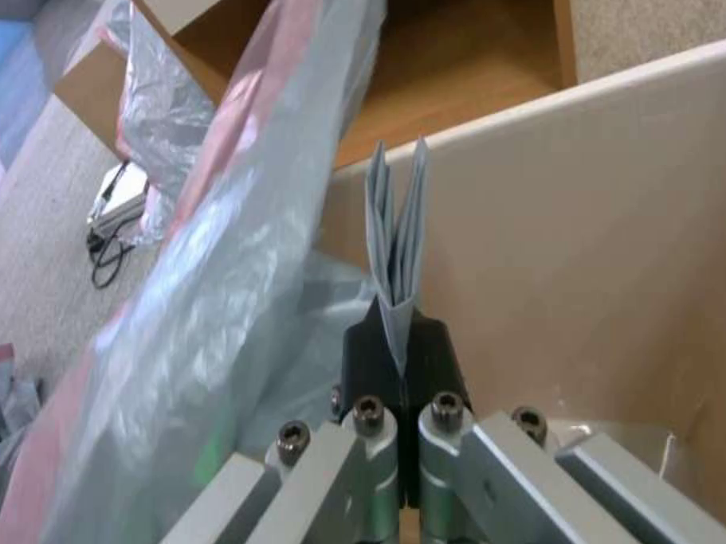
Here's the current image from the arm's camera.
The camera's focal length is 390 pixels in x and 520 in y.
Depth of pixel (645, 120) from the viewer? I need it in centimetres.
The depth is 17.8 centimetres.

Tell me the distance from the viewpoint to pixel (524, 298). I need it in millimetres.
Looks like 267 millimetres.

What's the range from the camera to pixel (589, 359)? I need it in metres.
Roughly 0.291 metres from the viewpoint.

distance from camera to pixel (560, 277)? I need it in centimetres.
Maybe 24.9 centimetres.

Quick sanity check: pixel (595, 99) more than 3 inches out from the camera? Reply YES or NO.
YES

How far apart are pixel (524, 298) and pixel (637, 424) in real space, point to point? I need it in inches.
About 5.9 inches, straight-line.

